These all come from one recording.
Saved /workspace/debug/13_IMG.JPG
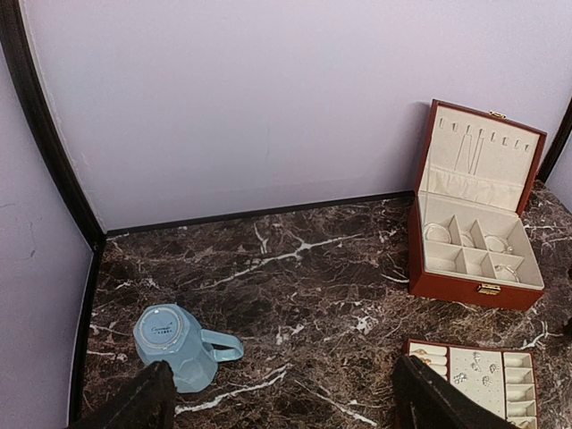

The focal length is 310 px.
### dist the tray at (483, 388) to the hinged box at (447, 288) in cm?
Roughly 15.8 centimetres in a straight line.

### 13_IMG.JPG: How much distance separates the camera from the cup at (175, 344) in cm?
26.7 centimetres, roughly.

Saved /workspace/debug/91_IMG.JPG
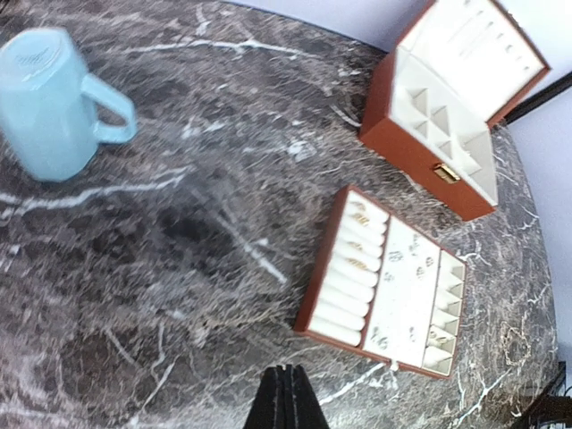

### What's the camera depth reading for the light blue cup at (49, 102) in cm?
I'd say 14.5 centimetres.

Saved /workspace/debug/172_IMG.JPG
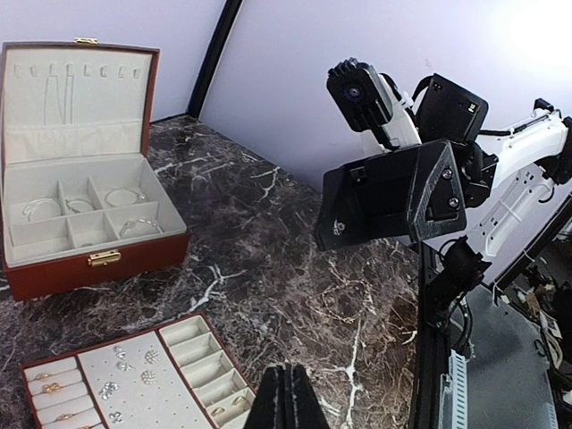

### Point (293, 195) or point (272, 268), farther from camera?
Point (293, 195) is further away.

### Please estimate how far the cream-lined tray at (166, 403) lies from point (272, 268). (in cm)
Looks like 27.1 centimetres.

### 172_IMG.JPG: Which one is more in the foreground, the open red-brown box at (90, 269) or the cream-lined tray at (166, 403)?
It's the cream-lined tray.

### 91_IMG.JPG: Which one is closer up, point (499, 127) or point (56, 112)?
Point (56, 112) is in front.

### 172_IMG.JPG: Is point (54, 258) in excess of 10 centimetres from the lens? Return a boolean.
True

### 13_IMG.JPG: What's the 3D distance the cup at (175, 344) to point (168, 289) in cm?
That's roughly 18.2 centimetres.

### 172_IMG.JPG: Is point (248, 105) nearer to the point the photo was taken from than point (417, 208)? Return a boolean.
False

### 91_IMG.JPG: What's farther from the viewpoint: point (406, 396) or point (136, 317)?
Point (406, 396) is the more distant one.

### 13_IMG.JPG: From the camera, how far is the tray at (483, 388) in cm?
Its depth is about 28.7 centimetres.

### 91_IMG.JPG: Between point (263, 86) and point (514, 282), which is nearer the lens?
That would be point (263, 86).

